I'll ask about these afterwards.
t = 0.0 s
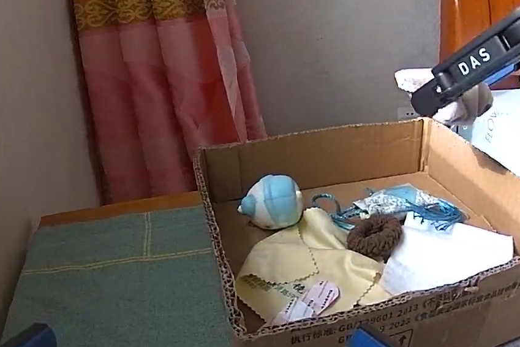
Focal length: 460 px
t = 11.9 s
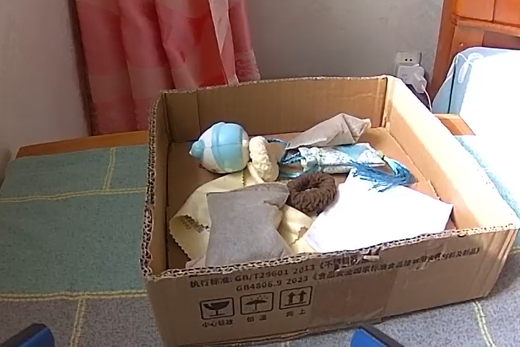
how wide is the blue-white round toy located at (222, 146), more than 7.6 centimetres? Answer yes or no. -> No.
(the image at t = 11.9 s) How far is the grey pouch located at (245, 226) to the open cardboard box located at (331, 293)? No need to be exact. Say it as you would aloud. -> Eight centimetres.
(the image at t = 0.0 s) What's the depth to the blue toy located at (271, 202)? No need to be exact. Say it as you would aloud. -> Thirty-seven centimetres.
